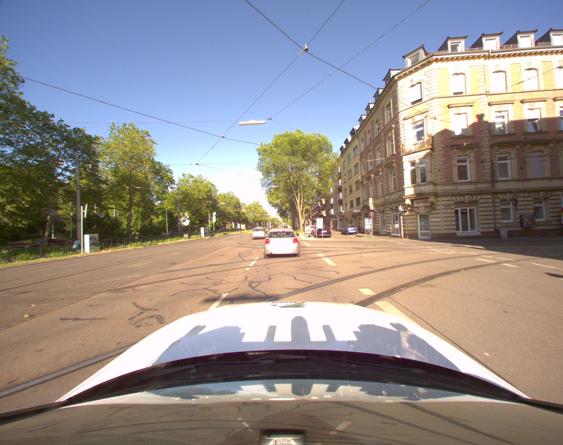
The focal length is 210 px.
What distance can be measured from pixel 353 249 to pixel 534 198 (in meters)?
18.5

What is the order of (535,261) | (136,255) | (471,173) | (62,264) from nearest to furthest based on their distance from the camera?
(535,261) < (62,264) < (136,255) < (471,173)

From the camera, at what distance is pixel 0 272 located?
28.8ft

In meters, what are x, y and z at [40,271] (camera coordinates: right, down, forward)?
(-10.01, 2.02, 8.60)

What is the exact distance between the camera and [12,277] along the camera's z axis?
7.49 meters

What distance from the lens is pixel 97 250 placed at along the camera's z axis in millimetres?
16154

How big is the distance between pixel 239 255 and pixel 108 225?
26585mm

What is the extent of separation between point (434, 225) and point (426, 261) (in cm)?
1305

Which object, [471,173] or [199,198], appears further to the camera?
[199,198]

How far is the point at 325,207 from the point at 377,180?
40.2 m

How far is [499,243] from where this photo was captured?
13.6 meters

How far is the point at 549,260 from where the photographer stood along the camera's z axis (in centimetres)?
769

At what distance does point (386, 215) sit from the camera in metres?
24.1

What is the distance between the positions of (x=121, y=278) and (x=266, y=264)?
4747mm

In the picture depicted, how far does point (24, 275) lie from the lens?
7827mm

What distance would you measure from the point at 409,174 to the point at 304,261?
51.7 ft

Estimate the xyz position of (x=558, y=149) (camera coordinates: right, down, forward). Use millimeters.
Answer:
(22916, -5935, 17658)

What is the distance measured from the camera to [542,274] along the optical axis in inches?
229

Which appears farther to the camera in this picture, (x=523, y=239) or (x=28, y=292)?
(x=523, y=239)

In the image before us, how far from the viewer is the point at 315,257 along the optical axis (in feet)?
32.1

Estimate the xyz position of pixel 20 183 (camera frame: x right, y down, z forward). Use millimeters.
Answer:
(-29200, -4154, 23243)

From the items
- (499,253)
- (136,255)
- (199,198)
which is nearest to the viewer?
(499,253)
